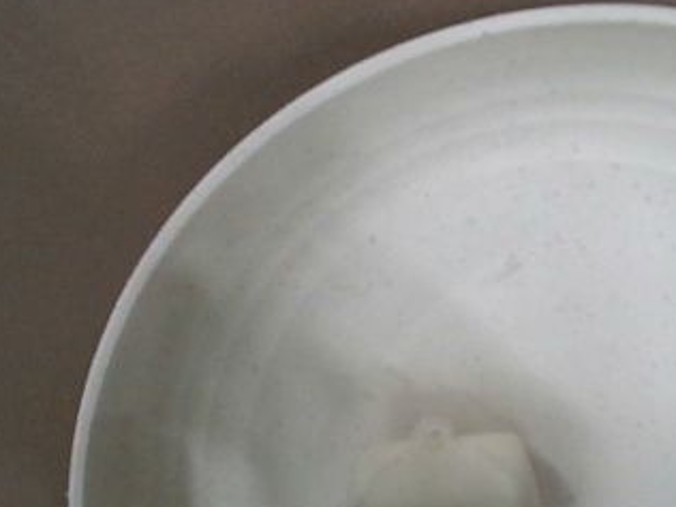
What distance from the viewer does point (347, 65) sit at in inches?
6.72

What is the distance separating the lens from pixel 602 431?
0.173 m

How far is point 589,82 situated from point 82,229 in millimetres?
107

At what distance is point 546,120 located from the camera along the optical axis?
161 mm

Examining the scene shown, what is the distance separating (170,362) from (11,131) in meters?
0.057

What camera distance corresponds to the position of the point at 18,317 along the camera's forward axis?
7.33 inches

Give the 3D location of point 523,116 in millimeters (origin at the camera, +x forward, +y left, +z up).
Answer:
(160, -36, 27)

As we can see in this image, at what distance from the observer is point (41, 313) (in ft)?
0.609

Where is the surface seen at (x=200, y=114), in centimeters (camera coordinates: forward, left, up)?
(17.6, 2.7, 2.8)

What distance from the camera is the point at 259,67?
0.173 meters

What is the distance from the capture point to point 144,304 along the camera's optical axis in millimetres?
156

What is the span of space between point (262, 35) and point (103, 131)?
0.038m

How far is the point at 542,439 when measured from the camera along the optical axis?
175 mm

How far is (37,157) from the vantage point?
180 millimetres

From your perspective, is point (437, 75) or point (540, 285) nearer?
point (437, 75)

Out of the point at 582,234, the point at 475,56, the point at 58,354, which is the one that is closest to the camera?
the point at 475,56

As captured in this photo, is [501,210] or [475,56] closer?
[475,56]

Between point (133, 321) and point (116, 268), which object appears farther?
point (116, 268)

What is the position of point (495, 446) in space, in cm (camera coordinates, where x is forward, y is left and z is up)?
(15.2, -3.0, -3.6)

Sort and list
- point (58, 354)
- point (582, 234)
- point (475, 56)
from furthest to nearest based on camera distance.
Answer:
1. point (58, 354)
2. point (582, 234)
3. point (475, 56)

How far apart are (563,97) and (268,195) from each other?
0.194 ft

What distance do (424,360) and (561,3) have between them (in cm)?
7.8
